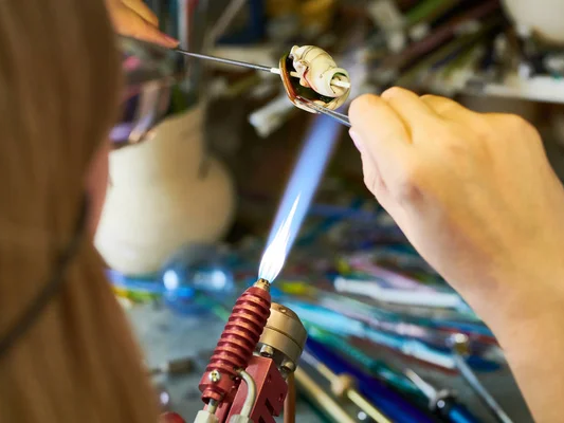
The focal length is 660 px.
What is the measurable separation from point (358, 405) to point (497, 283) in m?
0.20

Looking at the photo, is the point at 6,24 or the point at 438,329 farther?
the point at 438,329

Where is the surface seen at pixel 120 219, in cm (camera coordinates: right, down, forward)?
(-17, 1, 70)

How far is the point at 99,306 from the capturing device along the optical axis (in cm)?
27

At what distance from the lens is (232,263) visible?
703 mm

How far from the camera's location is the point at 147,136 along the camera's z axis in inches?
24.1

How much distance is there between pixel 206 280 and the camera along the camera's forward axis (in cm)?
66

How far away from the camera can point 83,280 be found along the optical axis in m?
0.26

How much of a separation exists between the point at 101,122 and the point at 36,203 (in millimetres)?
45

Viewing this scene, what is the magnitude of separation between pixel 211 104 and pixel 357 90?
24 cm

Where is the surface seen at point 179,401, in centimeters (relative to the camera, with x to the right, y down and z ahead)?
(-9, 16, 55)

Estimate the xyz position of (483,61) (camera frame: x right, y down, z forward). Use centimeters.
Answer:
(21, -16, 70)

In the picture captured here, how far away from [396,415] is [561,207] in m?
0.22

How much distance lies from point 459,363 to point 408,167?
27 cm

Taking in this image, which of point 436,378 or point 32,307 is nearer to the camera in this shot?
point 32,307

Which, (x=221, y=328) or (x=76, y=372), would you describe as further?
(x=221, y=328)

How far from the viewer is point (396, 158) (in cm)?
36

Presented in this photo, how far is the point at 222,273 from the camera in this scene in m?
0.66

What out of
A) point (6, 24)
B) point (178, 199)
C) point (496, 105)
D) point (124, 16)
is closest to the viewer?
point (6, 24)

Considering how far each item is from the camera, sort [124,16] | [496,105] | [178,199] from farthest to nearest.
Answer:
[496,105] > [178,199] > [124,16]

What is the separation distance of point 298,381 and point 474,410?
144 mm

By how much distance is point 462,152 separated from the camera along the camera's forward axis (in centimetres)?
37

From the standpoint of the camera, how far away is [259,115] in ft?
2.18
